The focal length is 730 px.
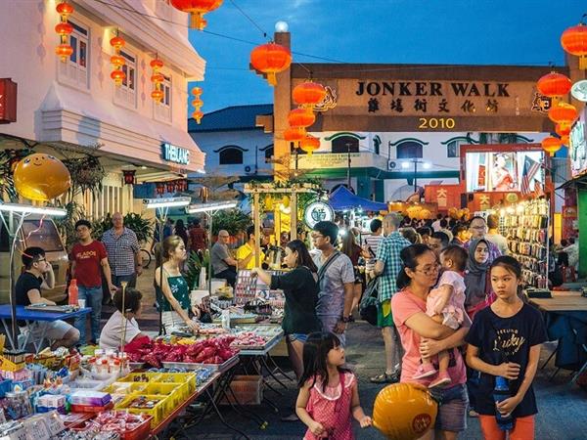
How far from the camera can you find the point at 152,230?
78.6ft

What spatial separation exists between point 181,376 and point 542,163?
15.8 meters

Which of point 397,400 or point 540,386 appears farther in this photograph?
point 540,386

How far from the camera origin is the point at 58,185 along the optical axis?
24.5 ft

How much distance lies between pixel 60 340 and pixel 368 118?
45.6 feet

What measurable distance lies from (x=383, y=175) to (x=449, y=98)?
3055cm

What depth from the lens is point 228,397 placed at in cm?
777

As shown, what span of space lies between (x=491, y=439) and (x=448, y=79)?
701 inches

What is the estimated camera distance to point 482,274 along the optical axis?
8.72 meters

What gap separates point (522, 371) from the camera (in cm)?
474

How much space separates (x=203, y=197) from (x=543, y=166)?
9716 millimetres

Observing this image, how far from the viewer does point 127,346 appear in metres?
6.79

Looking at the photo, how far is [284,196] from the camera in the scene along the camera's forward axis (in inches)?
567

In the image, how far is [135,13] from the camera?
20781 millimetres

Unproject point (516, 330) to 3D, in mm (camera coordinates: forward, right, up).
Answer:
(4730, 1436, -710)

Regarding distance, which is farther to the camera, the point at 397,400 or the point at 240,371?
the point at 240,371

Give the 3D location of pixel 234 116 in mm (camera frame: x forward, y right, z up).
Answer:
(59062, -4769, 8317)

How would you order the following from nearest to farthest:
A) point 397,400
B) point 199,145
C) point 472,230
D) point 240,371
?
point 397,400 < point 240,371 < point 472,230 < point 199,145

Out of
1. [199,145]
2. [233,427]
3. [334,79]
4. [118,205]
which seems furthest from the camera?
[199,145]

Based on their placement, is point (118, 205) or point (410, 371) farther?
point (118, 205)

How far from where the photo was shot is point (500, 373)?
4.70 m

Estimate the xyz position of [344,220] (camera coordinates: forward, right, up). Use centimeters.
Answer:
(2416, 169, -2)

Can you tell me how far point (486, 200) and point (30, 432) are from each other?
2460 centimetres
